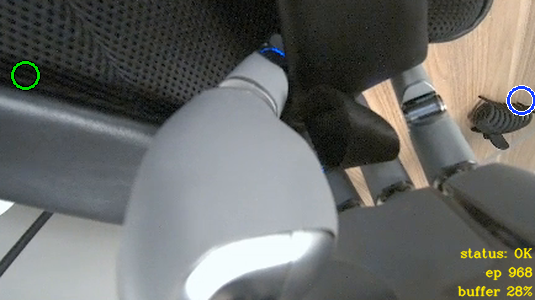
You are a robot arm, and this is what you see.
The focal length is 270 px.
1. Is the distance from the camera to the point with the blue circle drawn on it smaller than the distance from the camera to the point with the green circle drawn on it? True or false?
false
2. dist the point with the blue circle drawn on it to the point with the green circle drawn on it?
51.9 centimetres
